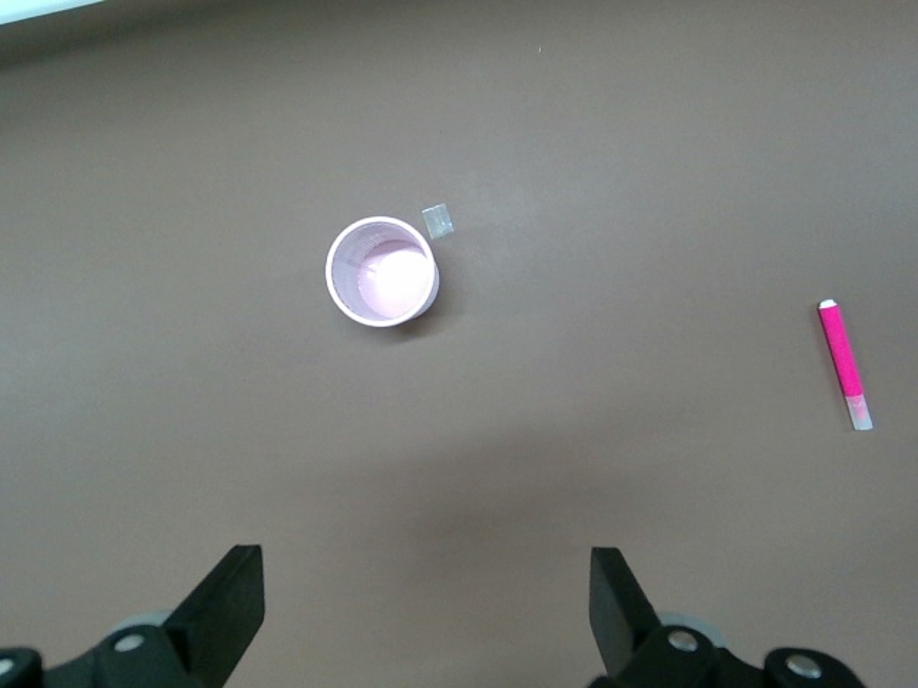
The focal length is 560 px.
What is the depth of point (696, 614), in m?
0.56
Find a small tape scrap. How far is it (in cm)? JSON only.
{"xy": [438, 221], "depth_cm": 54.5}
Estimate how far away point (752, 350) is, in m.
0.54
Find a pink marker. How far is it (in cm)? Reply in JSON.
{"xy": [829, 314], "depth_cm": 53.1}
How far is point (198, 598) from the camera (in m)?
0.12
